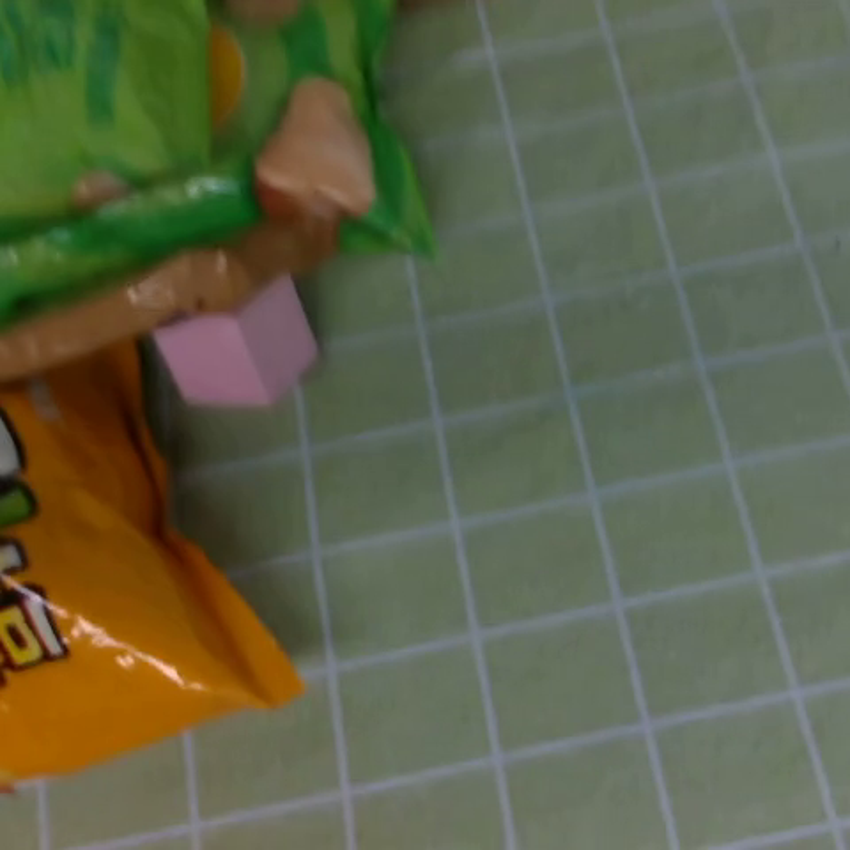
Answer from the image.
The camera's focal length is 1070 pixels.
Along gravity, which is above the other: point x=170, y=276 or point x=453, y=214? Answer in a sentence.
It's point x=170, y=276.
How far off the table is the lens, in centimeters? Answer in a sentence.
The camera is at 35.5 centimetres.
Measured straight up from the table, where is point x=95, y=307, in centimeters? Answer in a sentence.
It's 7.0 centimetres up.
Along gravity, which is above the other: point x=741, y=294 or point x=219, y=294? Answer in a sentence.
It's point x=219, y=294.
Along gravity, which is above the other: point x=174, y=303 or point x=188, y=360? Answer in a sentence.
It's point x=174, y=303.
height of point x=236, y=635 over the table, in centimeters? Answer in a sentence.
Its height is 3.1 centimetres.
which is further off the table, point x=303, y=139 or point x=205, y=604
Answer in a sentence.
It's point x=303, y=139.
